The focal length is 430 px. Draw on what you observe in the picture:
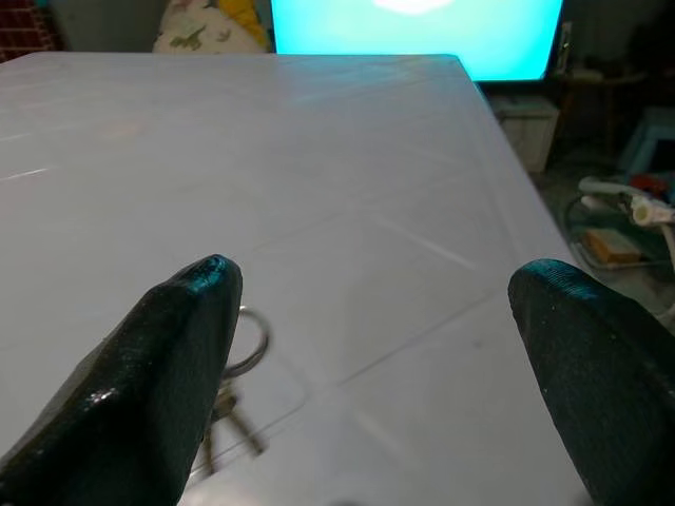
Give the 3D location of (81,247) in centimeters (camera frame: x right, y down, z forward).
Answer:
(-16.2, 0.0, 26.7)

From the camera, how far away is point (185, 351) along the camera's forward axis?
0.068 m

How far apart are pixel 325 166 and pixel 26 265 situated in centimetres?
21.8

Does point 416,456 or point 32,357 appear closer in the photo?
point 416,456

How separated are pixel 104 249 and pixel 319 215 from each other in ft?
0.448

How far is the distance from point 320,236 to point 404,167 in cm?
12.2

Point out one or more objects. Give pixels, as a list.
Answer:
- bright cyan screen (417,37)

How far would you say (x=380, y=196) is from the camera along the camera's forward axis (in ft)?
1.012

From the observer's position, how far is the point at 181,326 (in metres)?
0.068

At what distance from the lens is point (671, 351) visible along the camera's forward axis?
63 mm

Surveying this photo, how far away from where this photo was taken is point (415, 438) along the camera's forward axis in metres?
0.154

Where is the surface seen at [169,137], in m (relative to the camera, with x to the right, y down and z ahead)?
(-0.169, -0.111, 0.426)

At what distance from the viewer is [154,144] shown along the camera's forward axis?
0.409m

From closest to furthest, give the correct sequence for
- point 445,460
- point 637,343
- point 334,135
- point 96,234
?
point 637,343 → point 445,460 → point 96,234 → point 334,135

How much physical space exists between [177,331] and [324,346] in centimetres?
13.1

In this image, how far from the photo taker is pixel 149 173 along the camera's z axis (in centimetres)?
35.7

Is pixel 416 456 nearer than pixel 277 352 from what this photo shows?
Yes

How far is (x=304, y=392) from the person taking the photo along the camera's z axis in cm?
17.3
